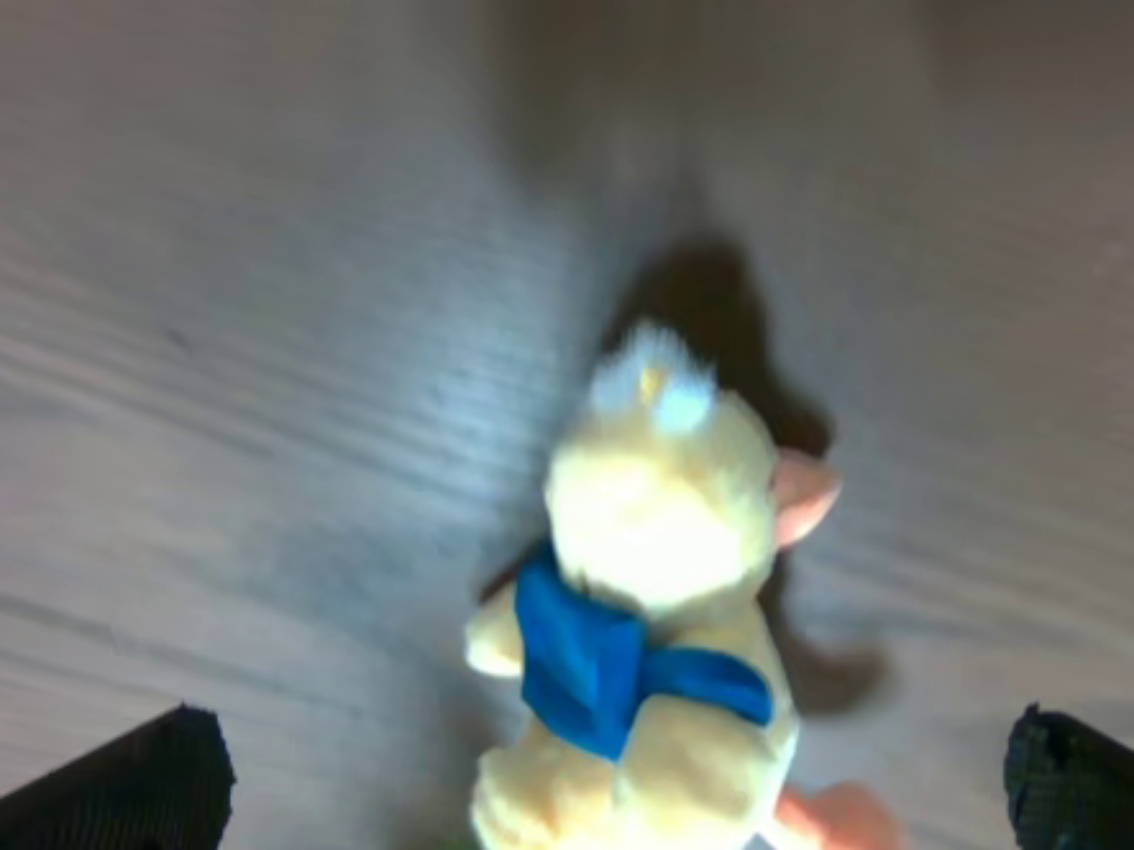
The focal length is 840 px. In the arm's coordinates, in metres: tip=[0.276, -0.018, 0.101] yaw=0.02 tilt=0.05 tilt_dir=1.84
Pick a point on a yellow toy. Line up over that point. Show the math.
Yellow toy: at (633, 792)
Spot straight below the gripper: (608, 509)
Offset right in the image ~ 0.005 m
Offset up in the image ~ -0.044 m
Image right, in the arm's axes = (cos(yaw), sin(yaw)) = (cos(0.02), sin(0.02)) = (1.000, 0.020)
Image up, in the arm's axes = (-sin(yaw), cos(yaw)) = (-0.020, 1.000)
Move = offset right * image right + offset up * image up = 0.005 * (1.000, 0.020) + (-0.044) * (-0.020, 1.000) = (0.006, -0.044) m
Target = tip + move = (0.276, -0.018) + (0.006, -0.044) = (0.282, -0.062) m
Length of the move = sqrt(0.006**2 + (-0.044)**2) = 0.044 m
Lined up before moving (within 0.02 m)? 0.044 >= 0.02, so no
